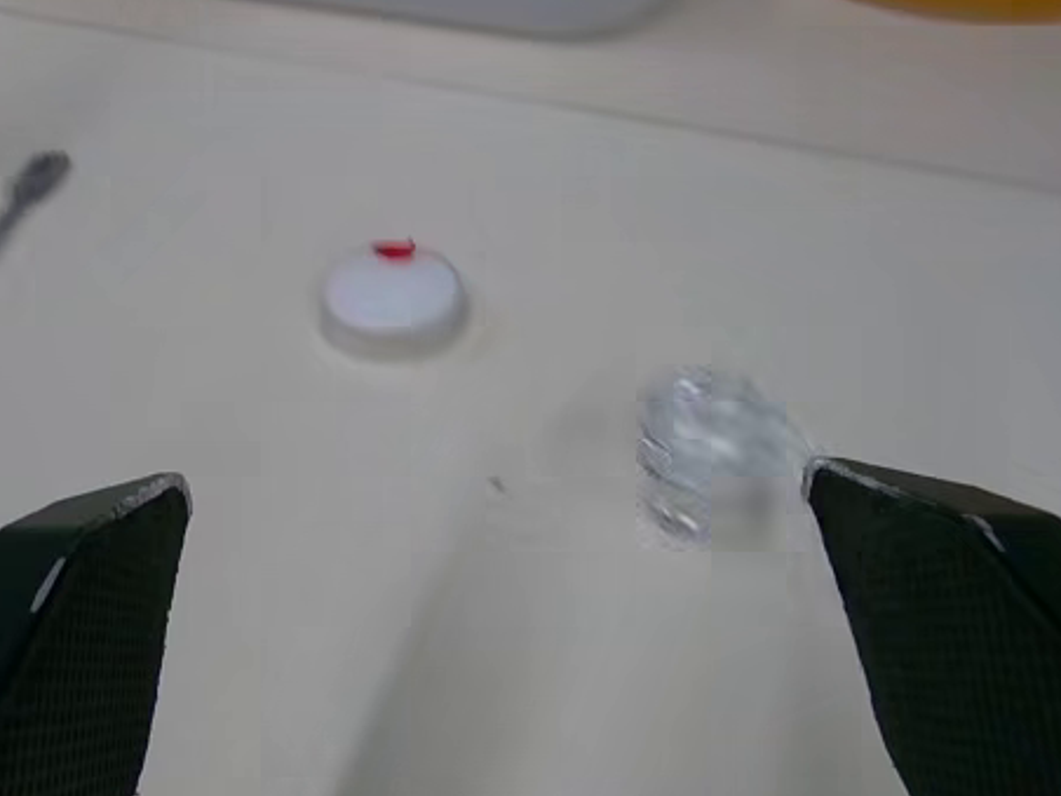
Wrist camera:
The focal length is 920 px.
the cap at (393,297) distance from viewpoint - 24.7 centimeters.
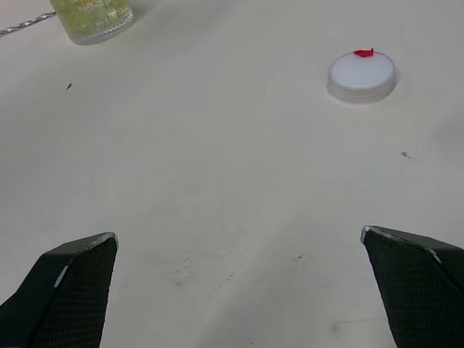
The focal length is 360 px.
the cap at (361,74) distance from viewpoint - 22.6 centimeters.
